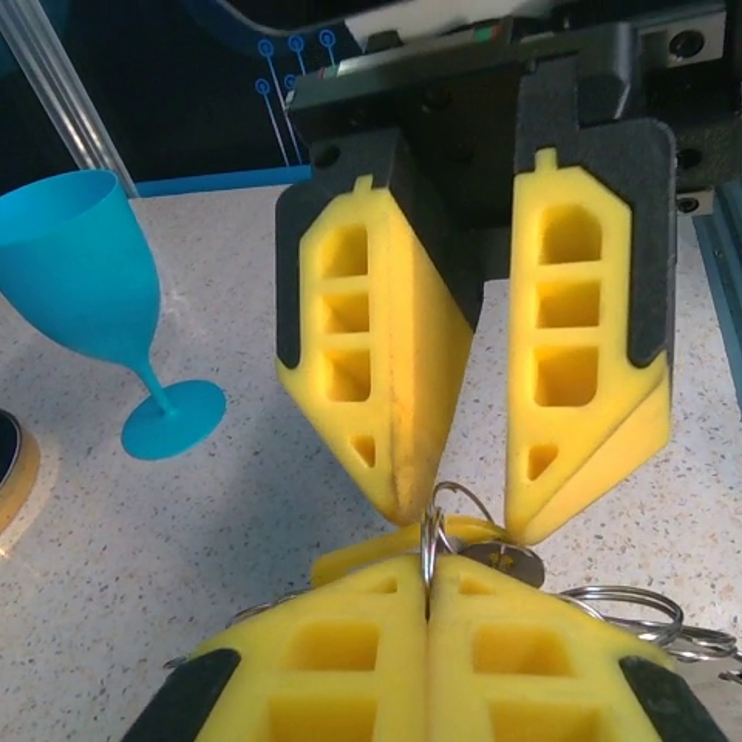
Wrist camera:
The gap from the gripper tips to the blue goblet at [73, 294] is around 29 cm.
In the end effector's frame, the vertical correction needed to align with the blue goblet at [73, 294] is 3 cm down.
